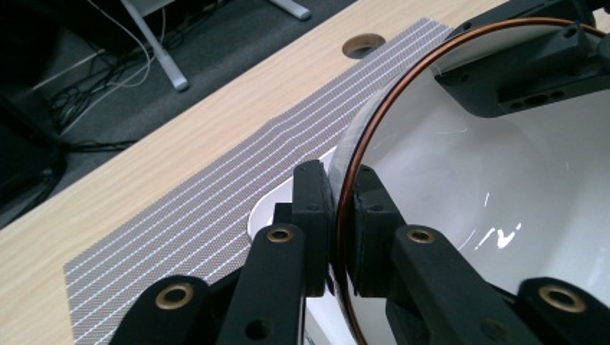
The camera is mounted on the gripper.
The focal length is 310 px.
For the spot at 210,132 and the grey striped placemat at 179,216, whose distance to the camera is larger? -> That would be the spot at 210,132.
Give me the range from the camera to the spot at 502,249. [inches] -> That's 5.4 inches.
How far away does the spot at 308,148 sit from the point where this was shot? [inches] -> The camera is 11.2 inches from the spot at 308,148.
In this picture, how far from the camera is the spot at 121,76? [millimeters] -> 1785 millimeters or so.
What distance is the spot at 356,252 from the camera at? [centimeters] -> It's roughly 7.7 centimeters from the lens.
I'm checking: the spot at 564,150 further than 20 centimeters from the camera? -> No.
